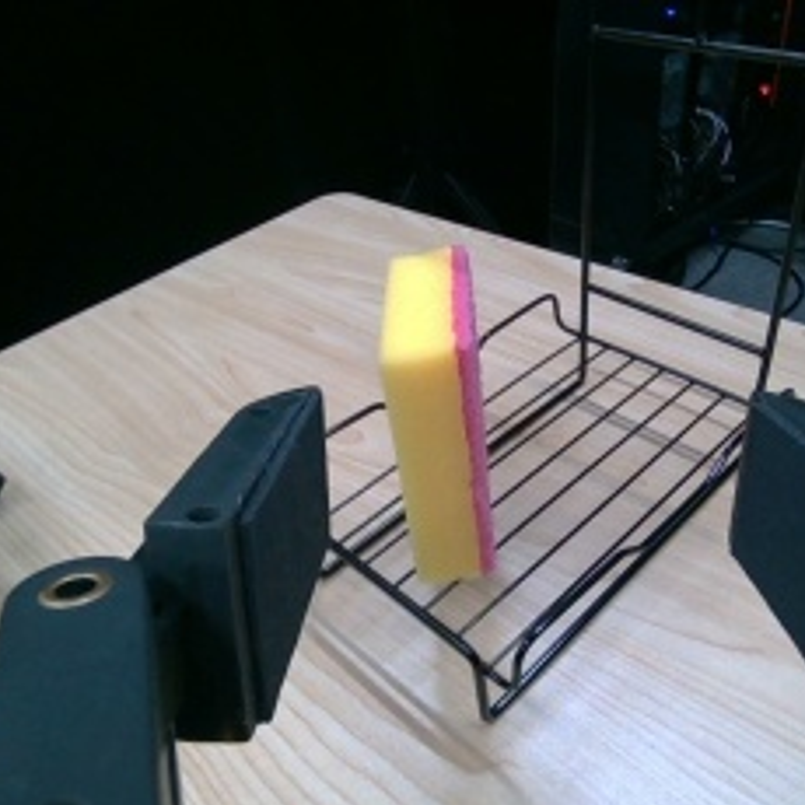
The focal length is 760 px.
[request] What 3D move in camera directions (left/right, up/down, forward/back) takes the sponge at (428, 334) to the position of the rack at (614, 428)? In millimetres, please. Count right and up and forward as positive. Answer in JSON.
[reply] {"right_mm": 91, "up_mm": -31, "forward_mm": 181}
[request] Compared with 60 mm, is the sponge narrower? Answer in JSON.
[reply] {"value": true}
